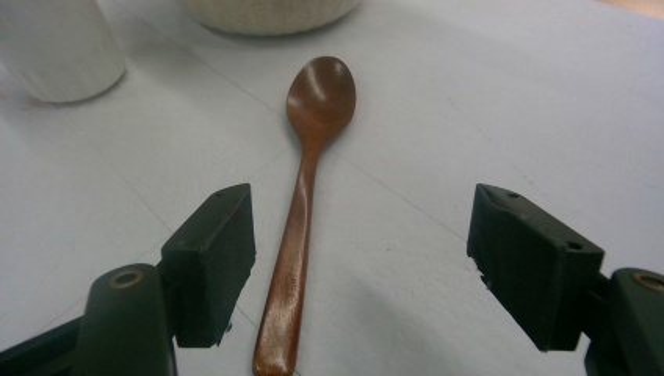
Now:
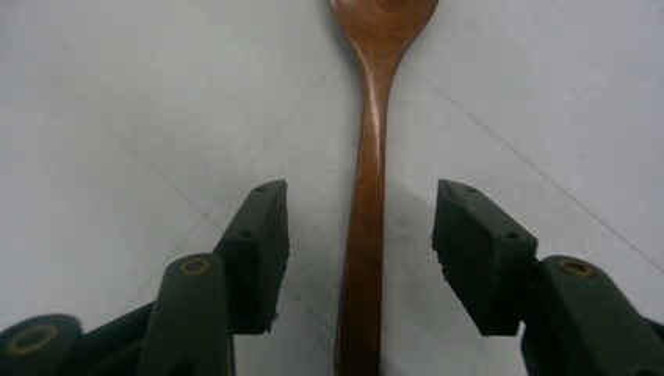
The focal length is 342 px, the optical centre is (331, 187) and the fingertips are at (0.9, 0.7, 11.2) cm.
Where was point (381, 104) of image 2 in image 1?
[312, 161]
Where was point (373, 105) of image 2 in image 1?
[306, 161]
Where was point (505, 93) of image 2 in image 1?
[398, 168]
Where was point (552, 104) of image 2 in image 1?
[430, 176]
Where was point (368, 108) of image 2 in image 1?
[303, 164]
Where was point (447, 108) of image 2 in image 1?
[360, 175]
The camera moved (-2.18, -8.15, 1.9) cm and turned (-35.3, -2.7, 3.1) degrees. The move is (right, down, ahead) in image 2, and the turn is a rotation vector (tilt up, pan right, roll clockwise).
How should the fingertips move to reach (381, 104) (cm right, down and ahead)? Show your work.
In image 1: (312, 161)
Lens distortion: small
Without the rotation = (312, 161) rotated by (35.3, 2.7, -3.1) degrees = (317, -95)
Disparity in y = -95 − 104 = -199 px
Pixels from centre = -95 − 187 = -282 px
Depth = (focal length × move down − pixels from centre × move ahead) ÷ disparity = (342 × (-8.15) − (-282) × 1.9) ÷ (-199) = (-2787.3 − (-535.8)) ÷ (-199) = -2251.5 ÷ (-199) = 11.3 cm
Right of the camera = (x − centre x) × depth ÷ focal length = (381 − 331) × 11.3 ÷ 342 = 1.7 cm
Down from the camera = (y − centre y) × depth ÷ focal length = (104 − 187) × 11.3 ÷ 342 = -2.7 cm
Offset = (right, down, depth) − fingertips = (1.7, -2.7, 11.3) − (0.9, 0.7, 11.2) = (0.8, -3.4, 0.1) cm
Between the fingers? no
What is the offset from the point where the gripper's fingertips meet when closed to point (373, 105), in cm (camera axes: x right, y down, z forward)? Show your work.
In image 1: (306, 161)
Lens distortion: small
Without the rotation = (306, 161) rotated by (35.3, 2.7, -3.1) degrees = (309, -94)
Disparity in y = -94 − 105 = -199 px
Pixels from centre = -94 − 187 = -281 px
Depth = (focal length × move down − pixels from centre × move ahead) ÷ disparity = (342 × (-8.15) − (-281) × 1.9) ÷ (-199) = (-2787.3 − (-533.9)) ÷ (-199) = -2253.4 ÷ (-199) = 11.3 cm
Right of the camera = (x − centre x) × depth ÷ focal length = (373 − 331) × 11.3 ÷ 342 = 1.4 cm
Down from the camera = (y − centre y) × depth ÷ focal length = (105 − 187) × 11.3 ÷ 342 = -2.7 cm
Offset = (right, down, depth) − fingertips = (1.4, -2.7, 11.3) − (0.9, 0.7, 11.2) = (0.5, -3.4, 0.1) cm
Between the fingers? no
